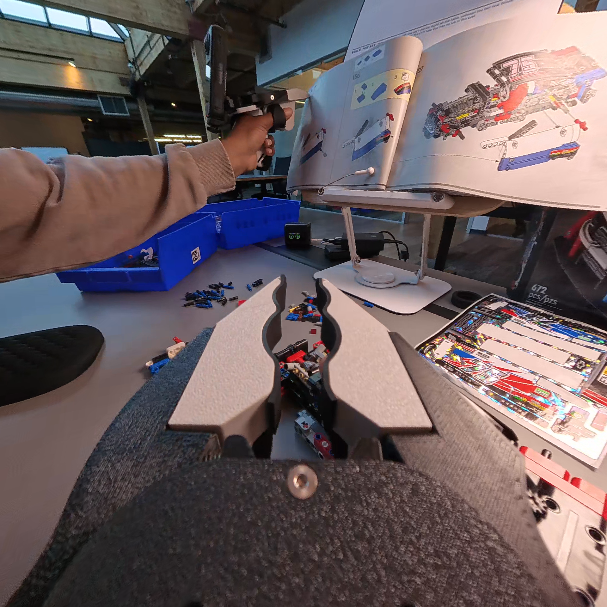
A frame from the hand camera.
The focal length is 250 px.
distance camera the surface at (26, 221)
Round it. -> Approximately 30 centimeters.
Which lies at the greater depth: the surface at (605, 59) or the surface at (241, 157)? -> The surface at (241, 157).
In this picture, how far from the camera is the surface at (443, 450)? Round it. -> Approximately 6 centimeters.
